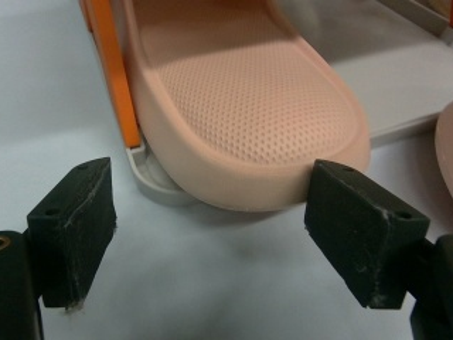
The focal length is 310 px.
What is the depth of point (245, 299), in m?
0.114
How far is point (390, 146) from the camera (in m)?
0.159
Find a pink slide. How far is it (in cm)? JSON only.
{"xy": [244, 106], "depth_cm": 12.1}
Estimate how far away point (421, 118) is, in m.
0.157
